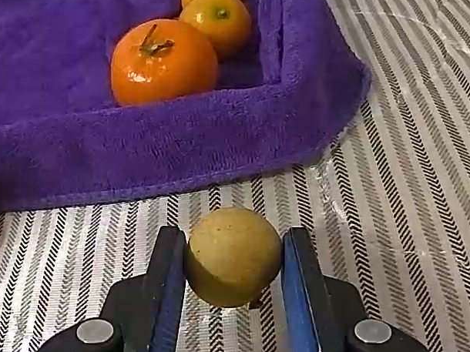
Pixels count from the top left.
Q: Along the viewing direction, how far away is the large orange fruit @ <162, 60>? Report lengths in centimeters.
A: 17.2 centimeters
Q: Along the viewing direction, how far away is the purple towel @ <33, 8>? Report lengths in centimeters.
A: 32.1 centimeters
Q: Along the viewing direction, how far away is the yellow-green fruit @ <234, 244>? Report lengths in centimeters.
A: 11.0 centimeters
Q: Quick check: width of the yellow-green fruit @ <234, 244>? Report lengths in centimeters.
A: 2.3 centimeters
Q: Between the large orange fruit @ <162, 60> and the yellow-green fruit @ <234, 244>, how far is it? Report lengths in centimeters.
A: 8.5 centimeters
